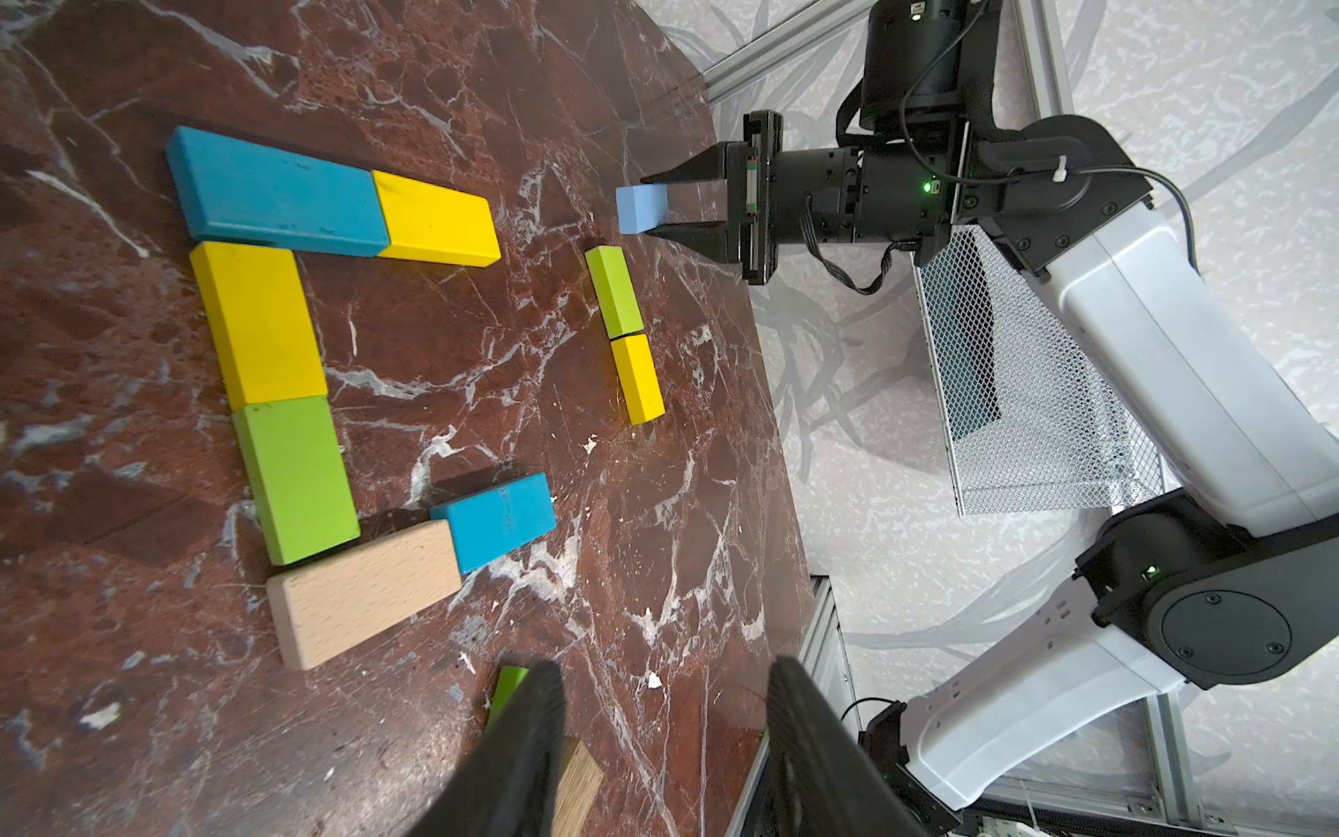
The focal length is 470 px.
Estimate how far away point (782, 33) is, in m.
0.635
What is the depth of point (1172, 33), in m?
0.487
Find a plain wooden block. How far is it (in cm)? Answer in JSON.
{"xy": [337, 600], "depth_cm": 16.1}
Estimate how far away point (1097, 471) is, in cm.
52.9
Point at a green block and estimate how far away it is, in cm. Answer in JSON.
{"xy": [286, 431], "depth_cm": 15.8}
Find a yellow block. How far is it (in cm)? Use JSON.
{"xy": [439, 222], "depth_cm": 22.1}
